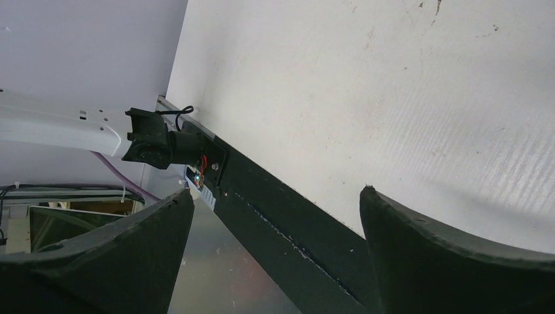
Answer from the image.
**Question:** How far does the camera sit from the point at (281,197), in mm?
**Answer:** 385 mm

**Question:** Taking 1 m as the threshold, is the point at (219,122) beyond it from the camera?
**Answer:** Nope

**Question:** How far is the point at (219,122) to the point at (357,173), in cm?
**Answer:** 30.4 cm

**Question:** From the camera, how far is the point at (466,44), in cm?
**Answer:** 23.4 cm

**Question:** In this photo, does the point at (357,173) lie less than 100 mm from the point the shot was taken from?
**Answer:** Nope

